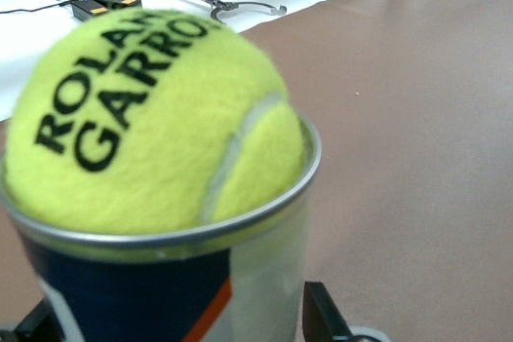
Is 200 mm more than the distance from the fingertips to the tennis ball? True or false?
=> True
